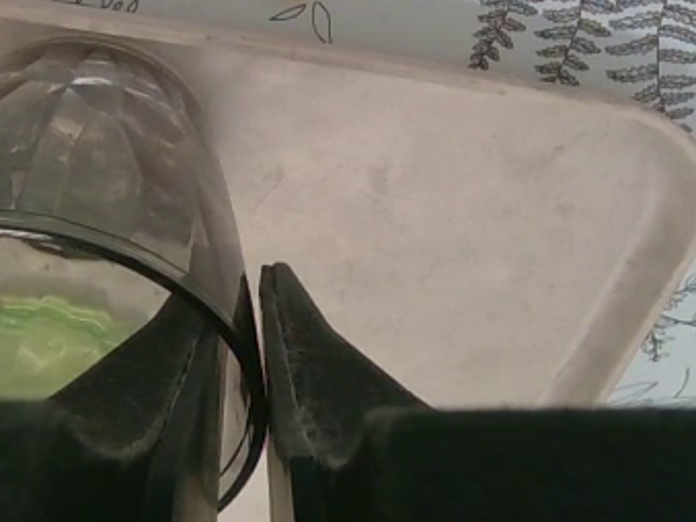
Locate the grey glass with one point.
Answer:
(5,218)

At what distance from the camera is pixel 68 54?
15.3 cm

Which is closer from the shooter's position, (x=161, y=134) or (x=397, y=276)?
(x=161, y=134)

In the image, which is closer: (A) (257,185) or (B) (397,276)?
(A) (257,185)

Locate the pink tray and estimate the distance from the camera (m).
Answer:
(454, 200), 0.197 m

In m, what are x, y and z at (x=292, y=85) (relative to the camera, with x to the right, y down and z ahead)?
(-0.012, -0.038, 0.172)

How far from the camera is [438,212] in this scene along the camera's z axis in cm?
19.9

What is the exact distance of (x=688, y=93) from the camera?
7.45 inches

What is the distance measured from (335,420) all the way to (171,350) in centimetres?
3.0

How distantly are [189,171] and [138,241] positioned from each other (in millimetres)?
30

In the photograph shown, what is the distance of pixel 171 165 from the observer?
0.13 metres

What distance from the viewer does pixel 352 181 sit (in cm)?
19.0

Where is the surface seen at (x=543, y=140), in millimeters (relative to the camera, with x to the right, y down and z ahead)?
(44, -28, 189)

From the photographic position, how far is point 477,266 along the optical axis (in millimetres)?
211

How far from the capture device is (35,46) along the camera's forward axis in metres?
0.16

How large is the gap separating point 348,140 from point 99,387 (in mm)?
108

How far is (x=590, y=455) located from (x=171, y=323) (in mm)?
80

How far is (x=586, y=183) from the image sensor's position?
19.8cm

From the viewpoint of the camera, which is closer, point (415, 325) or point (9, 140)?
point (9, 140)
